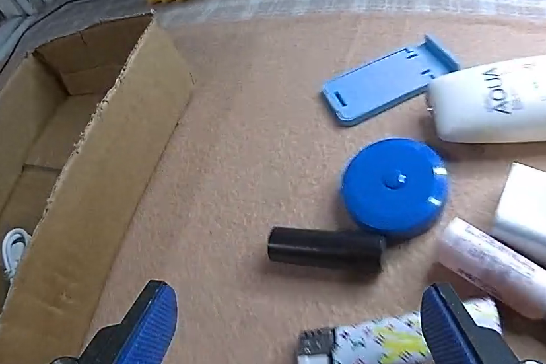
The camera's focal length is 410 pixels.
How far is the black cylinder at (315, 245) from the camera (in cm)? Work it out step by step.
Actual span ~ 5.1 cm
Edges: (268, 240), (382, 253)
Span in the image = sqrt((382 - 268)**2 + (253 - 240)**2) = 115 px
Distance = focal length * actual span / span in the image = 410 * 5.1 / 115 = 18.2 cm
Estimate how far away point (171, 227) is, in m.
0.219
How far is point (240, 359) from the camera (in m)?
0.169
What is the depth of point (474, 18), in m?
0.243
